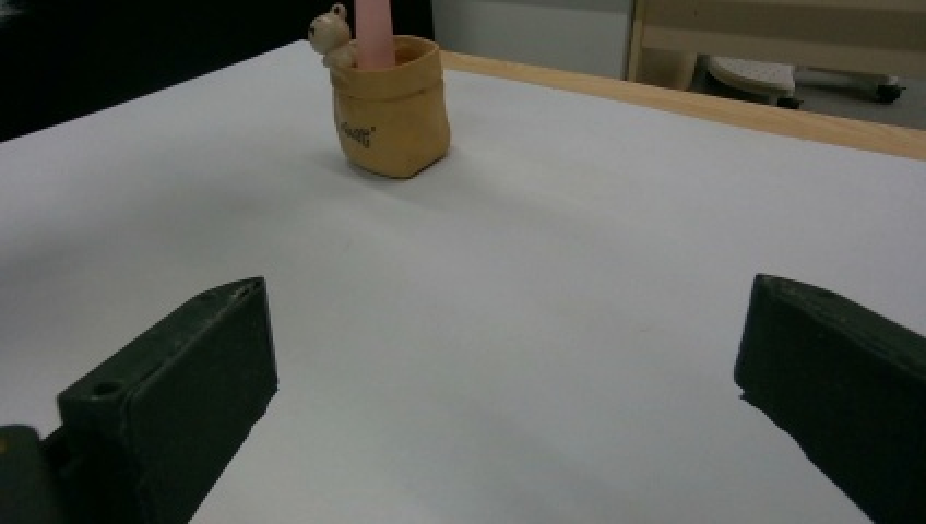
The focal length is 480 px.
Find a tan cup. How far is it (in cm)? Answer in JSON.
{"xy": [389, 110], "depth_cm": 30.3}
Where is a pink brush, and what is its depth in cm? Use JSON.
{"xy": [374, 31], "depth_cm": 30.3}
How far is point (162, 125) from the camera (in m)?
0.464
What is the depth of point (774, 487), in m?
0.156
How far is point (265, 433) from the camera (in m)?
0.191
